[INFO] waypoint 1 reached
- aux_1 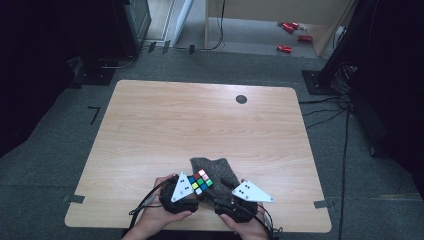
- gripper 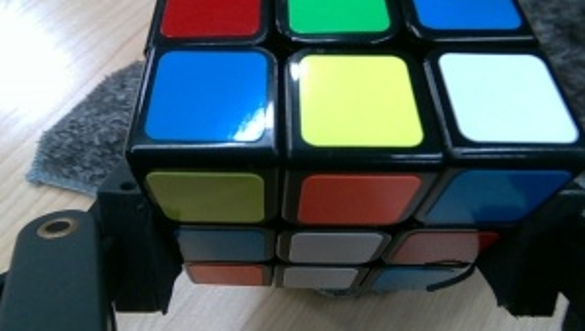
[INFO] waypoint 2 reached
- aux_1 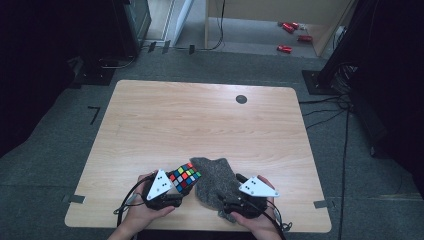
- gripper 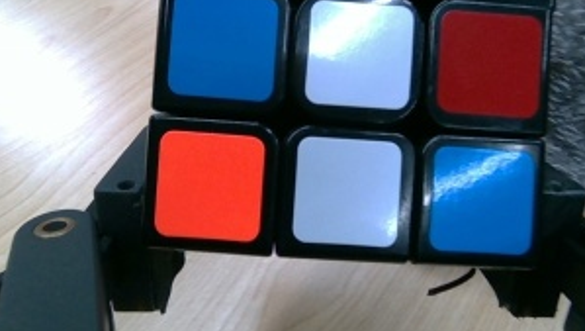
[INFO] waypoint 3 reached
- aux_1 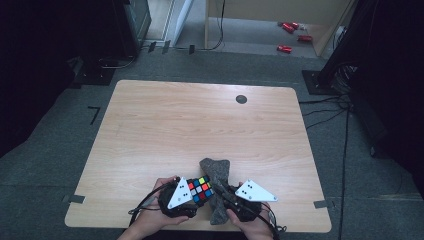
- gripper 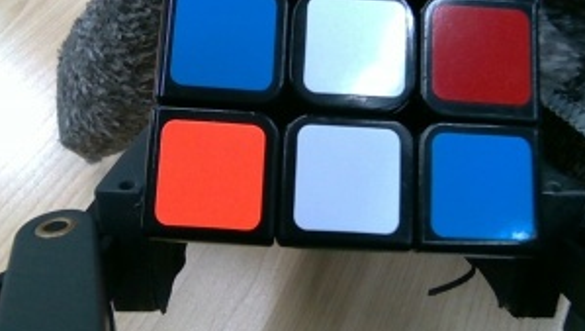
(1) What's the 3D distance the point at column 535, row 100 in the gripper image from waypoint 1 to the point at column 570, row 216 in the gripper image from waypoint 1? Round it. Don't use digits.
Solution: three centimetres
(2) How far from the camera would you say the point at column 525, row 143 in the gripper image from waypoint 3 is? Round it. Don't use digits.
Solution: seven centimetres
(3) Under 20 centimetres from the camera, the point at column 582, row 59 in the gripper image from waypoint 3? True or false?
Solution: true
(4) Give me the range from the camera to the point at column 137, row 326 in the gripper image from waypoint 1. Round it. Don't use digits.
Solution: fourteen centimetres
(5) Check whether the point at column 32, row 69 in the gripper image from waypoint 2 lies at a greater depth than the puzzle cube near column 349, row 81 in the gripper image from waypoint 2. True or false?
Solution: true
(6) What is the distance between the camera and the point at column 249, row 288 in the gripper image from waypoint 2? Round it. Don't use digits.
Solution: fifteen centimetres
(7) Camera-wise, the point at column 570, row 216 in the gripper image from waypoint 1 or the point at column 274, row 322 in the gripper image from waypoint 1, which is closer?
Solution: the point at column 570, row 216 in the gripper image from waypoint 1
